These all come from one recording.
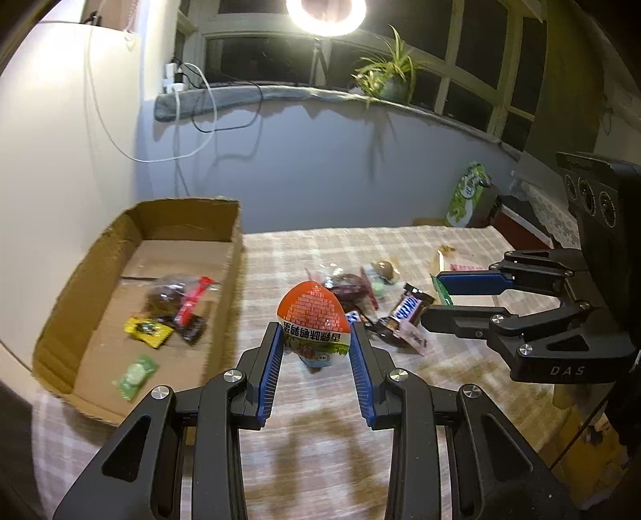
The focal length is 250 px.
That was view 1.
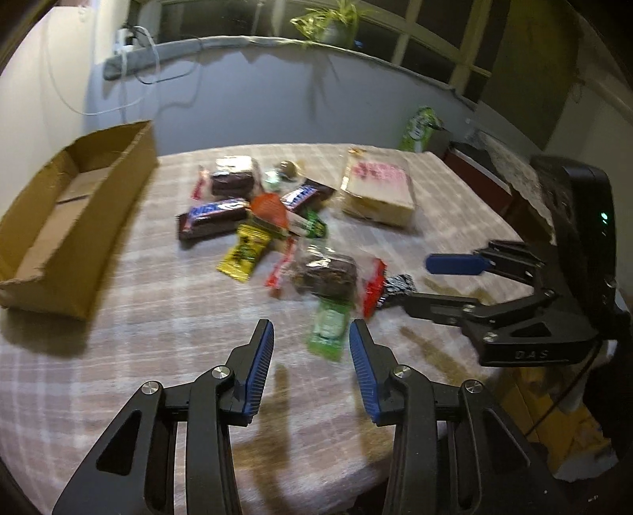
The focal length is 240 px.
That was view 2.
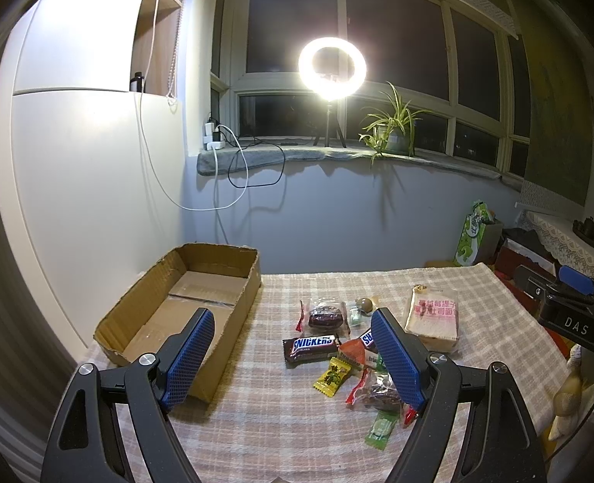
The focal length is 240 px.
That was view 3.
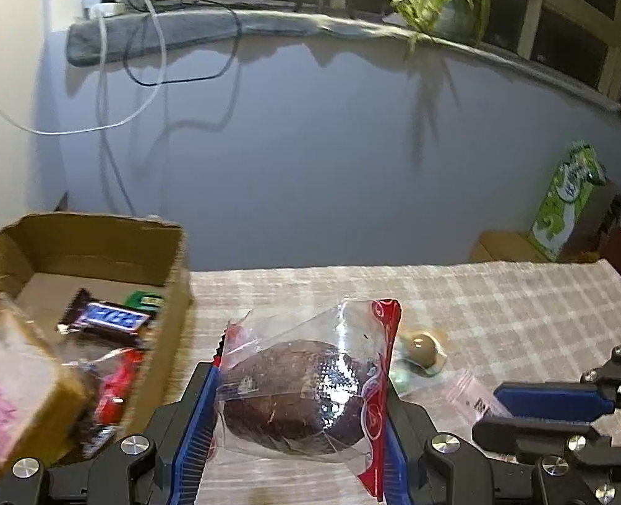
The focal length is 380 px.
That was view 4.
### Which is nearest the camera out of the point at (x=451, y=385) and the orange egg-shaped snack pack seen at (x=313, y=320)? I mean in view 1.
The orange egg-shaped snack pack seen at (x=313, y=320) is closest.

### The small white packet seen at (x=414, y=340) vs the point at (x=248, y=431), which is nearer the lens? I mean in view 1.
I'd say the point at (x=248, y=431).

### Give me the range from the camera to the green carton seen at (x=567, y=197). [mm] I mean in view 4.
Around 794 mm.

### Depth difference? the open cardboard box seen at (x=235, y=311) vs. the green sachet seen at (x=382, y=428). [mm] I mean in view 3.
Around 97 mm deeper.

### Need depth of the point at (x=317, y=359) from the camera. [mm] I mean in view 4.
The camera is 88 mm from the point at (x=317, y=359).

